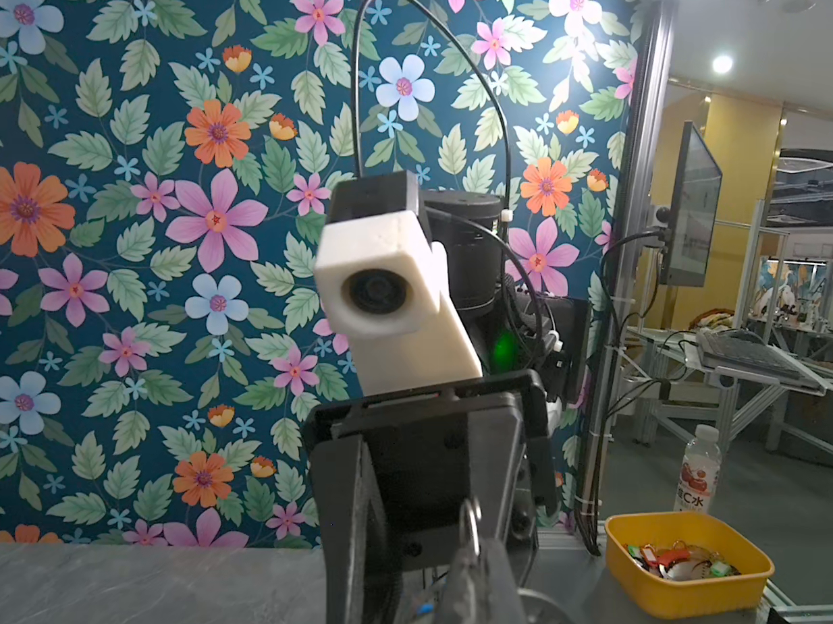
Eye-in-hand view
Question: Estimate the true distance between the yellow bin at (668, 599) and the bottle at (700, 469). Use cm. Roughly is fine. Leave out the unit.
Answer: 29

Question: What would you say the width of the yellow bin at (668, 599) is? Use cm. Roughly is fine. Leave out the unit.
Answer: 26

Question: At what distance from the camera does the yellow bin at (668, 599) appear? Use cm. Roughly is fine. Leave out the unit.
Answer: 64

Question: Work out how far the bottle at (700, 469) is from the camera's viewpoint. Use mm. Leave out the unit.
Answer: 865

